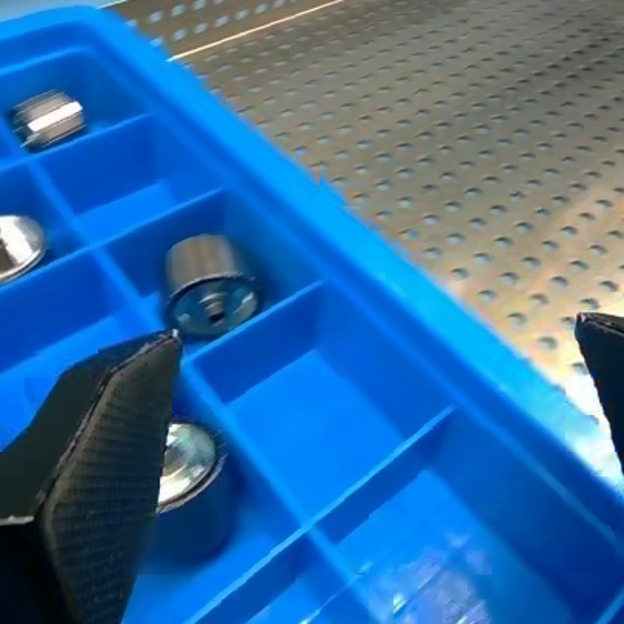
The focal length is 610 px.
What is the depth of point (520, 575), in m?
0.165
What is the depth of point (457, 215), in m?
0.274
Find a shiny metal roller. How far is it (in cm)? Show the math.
Position in the image: (215, 294)
Edge pixels: (168, 284), (259, 287)
Span in the image = sqrt((259 - 168)^2 + (287 - 284)^2) = 91 px
True span ≈ 2.9 cm
Distance = focal length * true span / span in the image = 610 * 2.9 / 91 = 19.4 cm
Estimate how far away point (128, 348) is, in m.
0.091
